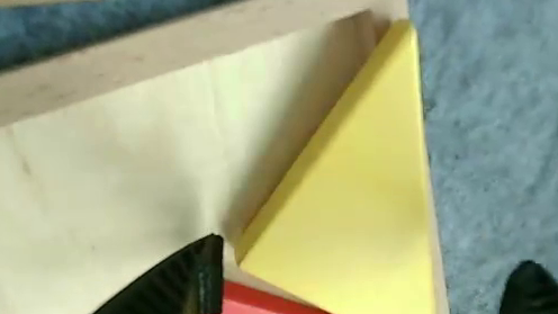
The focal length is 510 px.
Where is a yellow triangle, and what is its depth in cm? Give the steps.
Position in the image: (341, 236)
Edge pixels: (270, 197), (429, 190)
Apparent span = sqrt((429 - 270)^2 + (197 - 190)^2) = 159 px
Physical span: about 4.1 cm
Depth = focal length * physical span / apparent span = 510 * 4.1 / 159 = 13.2 cm
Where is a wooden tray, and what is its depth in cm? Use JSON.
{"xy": [48, 178], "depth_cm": 10.8}
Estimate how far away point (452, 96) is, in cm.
13.6
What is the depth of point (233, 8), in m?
0.105
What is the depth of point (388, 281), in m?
0.137
